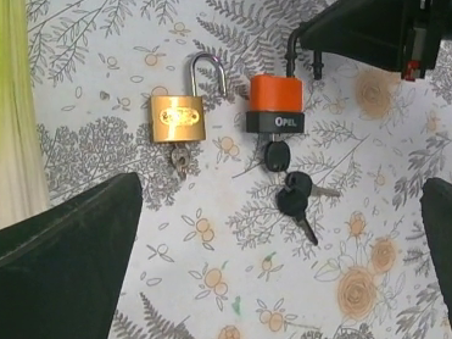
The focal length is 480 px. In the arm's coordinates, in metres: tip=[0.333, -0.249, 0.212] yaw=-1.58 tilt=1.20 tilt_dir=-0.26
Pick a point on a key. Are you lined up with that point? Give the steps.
Key: pixel (291, 203)
Where the gripper would land if lowered vertically: (124, 217)
Gap right in the image ≈ 0.120 m
Gap up in the image ≈ 0.014 m
Image right, in the arm's axes = (cos(yaw), sin(yaw)) = (cos(-1.58), sin(-1.58)) = (-0.009, -1.000)
Image up, in the arm's axes = (-sin(yaw), cos(yaw)) = (1.000, -0.009)
Move = gap right × image right + gap up × image up = 0.120 × (-0.009, -1.000) + 0.014 × (1.000, -0.009) = (0.013, -0.120) m
Goal = tip + move = (0.333, -0.249) + (0.013, -0.120) = (0.346, -0.369) m
Distance to move = √(0.013² + (-0.120)²) = 0.121 m
Lined up (within 0.02 m)? 0.121 ≥ 0.02, so no
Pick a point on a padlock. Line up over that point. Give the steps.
Padlock: pixel (178, 115)
Where the gripper would land if lowered vertically: (124, 217)
Gap right in the image ≈ 0.026 m
Gap up in the image ≈ 0.067 m
Image right, in the arm's axes = (cos(yaw), sin(yaw)) = (cos(-1.58), sin(-1.58)) = (-0.009, -1.000)
Image up, in the arm's axes = (-sin(yaw), cos(yaw)) = (1.000, -0.009)
Move = gap right × image right + gap up × image up = 0.026 × (-0.009, -1.000) + 0.067 × (1.000, -0.009) = (0.067, -0.027) m
Goal = tip + move = (0.333, -0.249) + (0.067, -0.027) = (0.400, -0.276) m
Distance to move = √(0.067² + (-0.027)²) = 0.072 m
Lined up already (within 0.02 m)? 0.072 ≥ 0.02, so no
